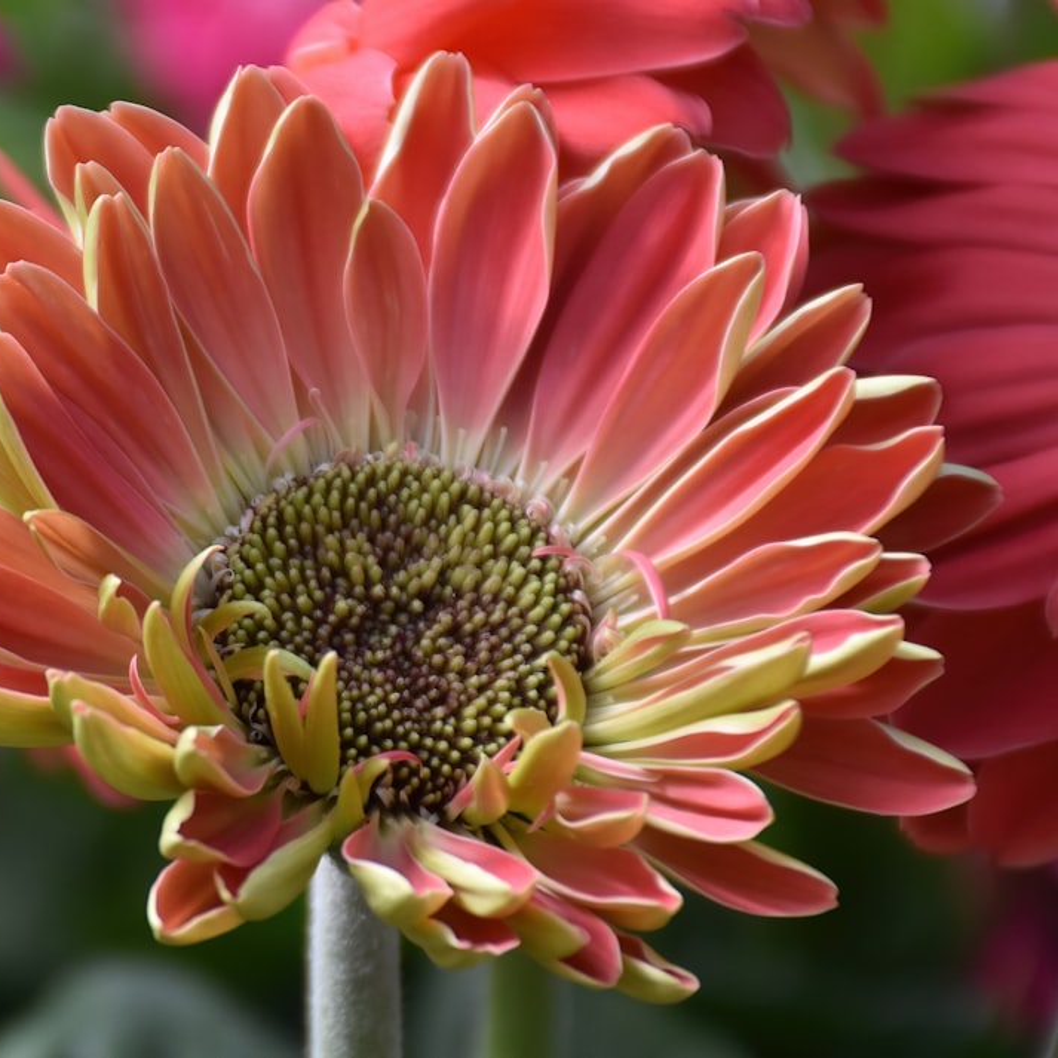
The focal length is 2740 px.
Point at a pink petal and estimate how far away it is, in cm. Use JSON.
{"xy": [491, 269], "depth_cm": 22.9}
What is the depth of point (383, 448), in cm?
25.1
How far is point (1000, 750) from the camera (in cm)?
21.6
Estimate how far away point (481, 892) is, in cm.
19.4
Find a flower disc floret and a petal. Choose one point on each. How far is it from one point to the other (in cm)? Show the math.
Flower disc floret: pixel (407, 613), depth ~ 24.2 cm
Petal: pixel (616, 296), depth ~ 22.7 cm
Gap in the image plane ~ 3.2 cm
Depth gap = 24.2 - 22.7 = 1.5 cm
Total distance = sqrt(gap in the image plane**2 + depth gap**2) = sqrt(3.2**2 + 1.5**2) = 3.5 cm
